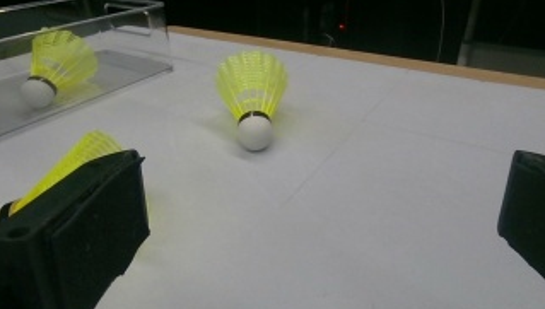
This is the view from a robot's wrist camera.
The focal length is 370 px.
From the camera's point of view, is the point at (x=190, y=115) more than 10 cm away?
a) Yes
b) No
a)

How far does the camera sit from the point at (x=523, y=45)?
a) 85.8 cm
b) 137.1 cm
b)

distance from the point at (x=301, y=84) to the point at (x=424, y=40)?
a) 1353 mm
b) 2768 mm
a)

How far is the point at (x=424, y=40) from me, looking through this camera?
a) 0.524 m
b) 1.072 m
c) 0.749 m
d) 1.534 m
d)

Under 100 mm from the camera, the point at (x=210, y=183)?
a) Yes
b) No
b)

